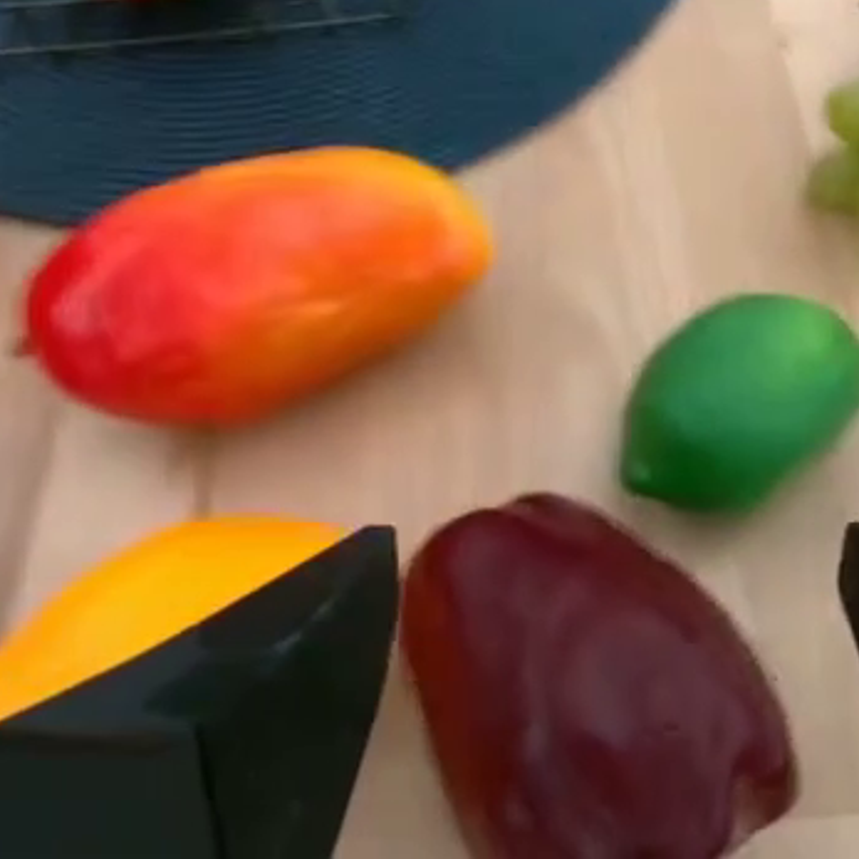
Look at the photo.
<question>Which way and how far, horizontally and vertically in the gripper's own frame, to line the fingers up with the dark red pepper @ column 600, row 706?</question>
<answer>0.001 meters to the left; 0.036 meters down</answer>
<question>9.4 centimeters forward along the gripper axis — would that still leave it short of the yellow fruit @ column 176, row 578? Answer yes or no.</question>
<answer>no</answer>
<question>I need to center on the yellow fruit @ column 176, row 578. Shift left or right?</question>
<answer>left</answer>
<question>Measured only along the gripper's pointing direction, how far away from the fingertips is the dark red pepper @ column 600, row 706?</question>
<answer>0.012 meters</answer>
